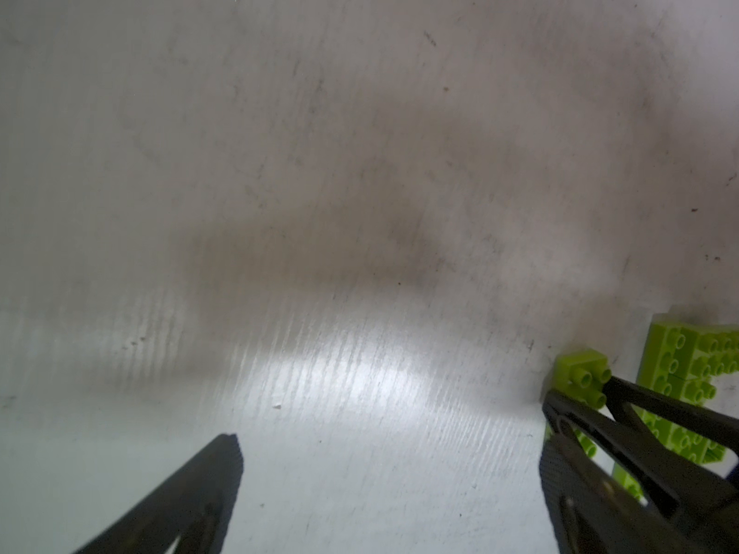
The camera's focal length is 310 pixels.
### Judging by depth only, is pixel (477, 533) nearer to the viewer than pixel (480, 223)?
no

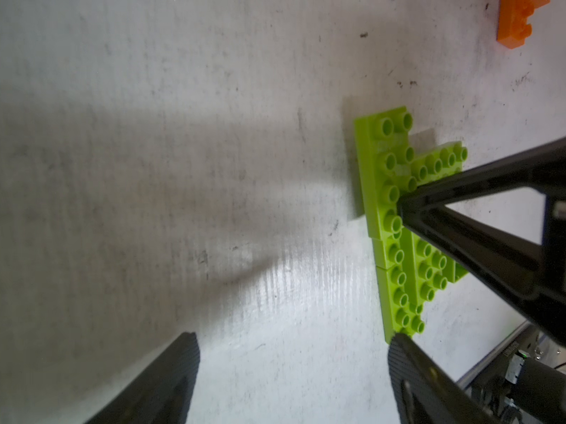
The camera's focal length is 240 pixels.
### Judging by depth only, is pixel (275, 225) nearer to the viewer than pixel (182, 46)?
no

